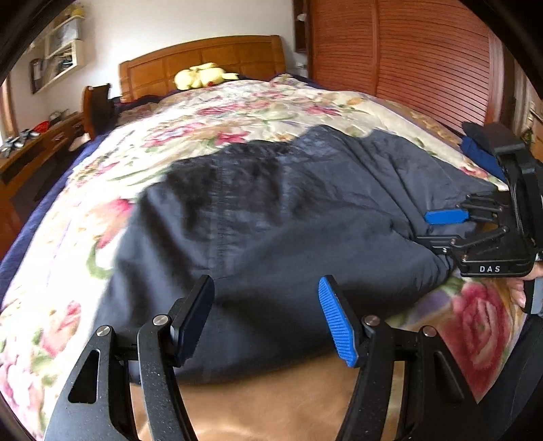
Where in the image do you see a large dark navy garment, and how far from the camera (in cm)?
(272, 210), 19.2 cm

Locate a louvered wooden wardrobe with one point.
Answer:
(424,51)

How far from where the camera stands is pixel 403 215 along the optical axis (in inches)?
7.39

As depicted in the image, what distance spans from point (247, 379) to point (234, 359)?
0.069 feet

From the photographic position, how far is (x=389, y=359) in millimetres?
50

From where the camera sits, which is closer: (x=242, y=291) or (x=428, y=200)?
(x=242, y=291)

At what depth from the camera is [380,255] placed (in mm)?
151

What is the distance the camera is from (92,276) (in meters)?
0.182

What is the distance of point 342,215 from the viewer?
0.181 meters

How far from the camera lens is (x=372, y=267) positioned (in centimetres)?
14.4

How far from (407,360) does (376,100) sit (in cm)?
86.4

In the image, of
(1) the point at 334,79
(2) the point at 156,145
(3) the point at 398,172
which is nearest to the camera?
(3) the point at 398,172

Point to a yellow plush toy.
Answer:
[200,76]

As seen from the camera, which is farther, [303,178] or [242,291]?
[303,178]

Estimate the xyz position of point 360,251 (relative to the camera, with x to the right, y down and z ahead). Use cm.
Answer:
(7.7, 2.0, 15.6)

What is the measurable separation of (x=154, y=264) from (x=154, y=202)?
0.257ft

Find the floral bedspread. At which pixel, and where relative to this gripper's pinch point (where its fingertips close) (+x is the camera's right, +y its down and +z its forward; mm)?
[238, 112], offset (-102, -456, 554)

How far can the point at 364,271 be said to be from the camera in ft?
0.469

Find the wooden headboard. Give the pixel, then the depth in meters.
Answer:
(210,58), 1.219 meters

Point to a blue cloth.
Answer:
(475, 153)

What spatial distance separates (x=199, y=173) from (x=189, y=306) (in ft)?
0.641

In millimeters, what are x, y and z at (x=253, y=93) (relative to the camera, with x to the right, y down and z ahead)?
(-74, -789, 1056)

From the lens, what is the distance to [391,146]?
1.077 ft
